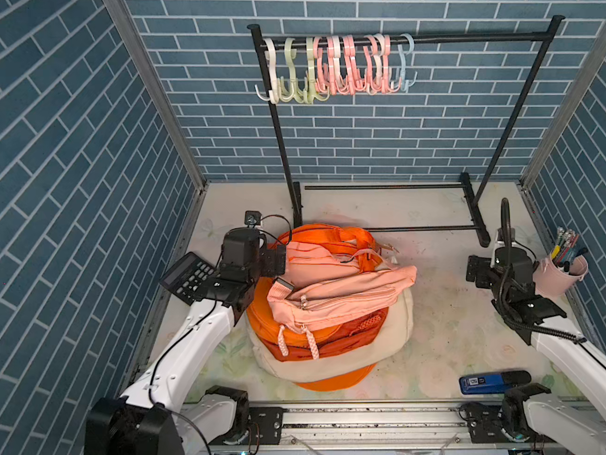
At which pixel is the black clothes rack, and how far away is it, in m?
(472, 202), 1.144 m
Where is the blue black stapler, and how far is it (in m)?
(489, 381), 0.774 m
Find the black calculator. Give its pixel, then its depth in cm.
(188, 277), 96.4 cm
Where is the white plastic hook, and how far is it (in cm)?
(272, 97), 72.2 cm
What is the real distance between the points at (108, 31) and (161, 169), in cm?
37.5
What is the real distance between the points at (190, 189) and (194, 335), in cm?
84.7
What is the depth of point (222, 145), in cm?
115.5
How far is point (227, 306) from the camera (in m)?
0.555
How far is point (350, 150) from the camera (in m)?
1.166
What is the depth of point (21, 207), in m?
0.583
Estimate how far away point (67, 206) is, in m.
0.678
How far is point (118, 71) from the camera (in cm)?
84.5
